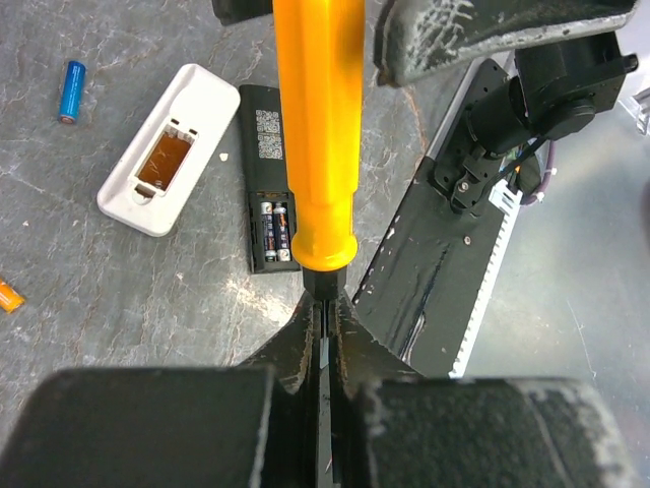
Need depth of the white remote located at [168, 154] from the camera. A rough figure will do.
Around 28cm.

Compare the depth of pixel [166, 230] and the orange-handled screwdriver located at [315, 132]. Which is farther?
Pixel [166, 230] is deeper.

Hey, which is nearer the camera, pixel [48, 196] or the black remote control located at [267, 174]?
Pixel [48, 196], it seems.

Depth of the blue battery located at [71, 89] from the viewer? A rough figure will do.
Depth: 26cm.

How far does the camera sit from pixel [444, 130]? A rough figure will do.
Around 42cm.

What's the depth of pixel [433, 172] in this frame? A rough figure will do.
About 39cm from the camera.

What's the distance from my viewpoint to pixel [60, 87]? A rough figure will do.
It's 27cm away.

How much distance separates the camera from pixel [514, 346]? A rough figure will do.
It's 40cm away.

